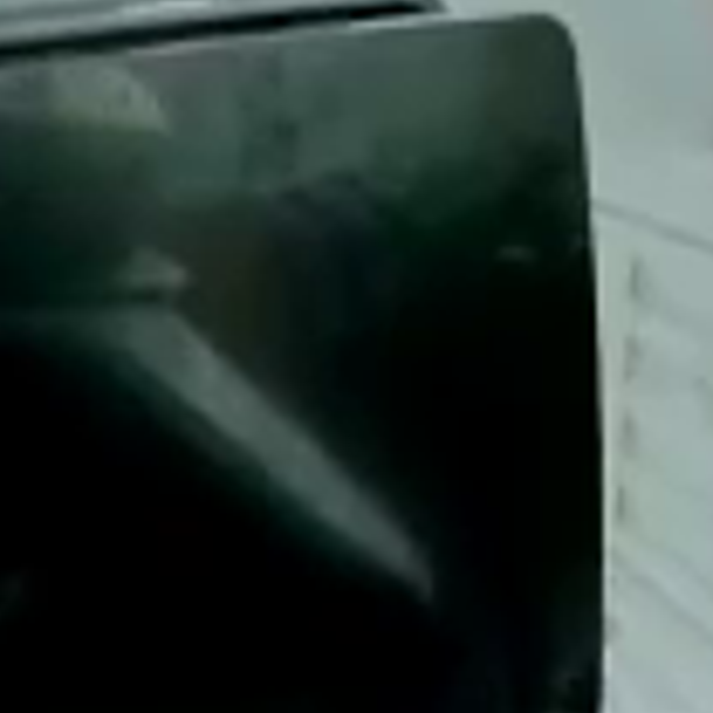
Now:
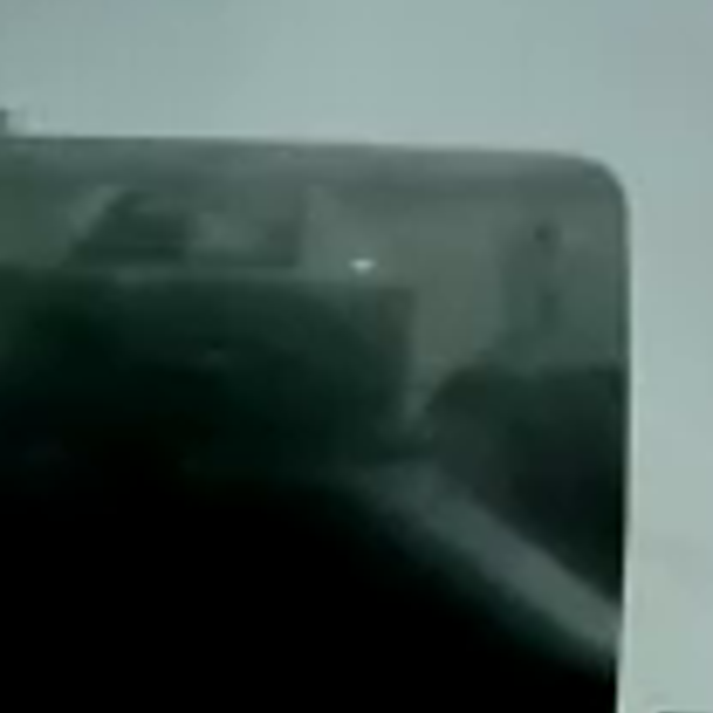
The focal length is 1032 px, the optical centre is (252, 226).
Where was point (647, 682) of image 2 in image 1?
hidden
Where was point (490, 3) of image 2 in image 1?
out of view
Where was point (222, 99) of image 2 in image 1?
out of view
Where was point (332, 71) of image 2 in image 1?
out of view
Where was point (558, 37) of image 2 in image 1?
out of view
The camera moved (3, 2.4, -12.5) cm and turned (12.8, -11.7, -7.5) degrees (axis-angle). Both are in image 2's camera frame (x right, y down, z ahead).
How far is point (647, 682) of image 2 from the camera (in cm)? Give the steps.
In image 1: hidden, so can't triangulate
Estimated depth ≈ 333.1 cm
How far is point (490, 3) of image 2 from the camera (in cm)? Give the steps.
In image 1: out of view, so can't triangulate
Estimated depth ≈ 170.0 cm
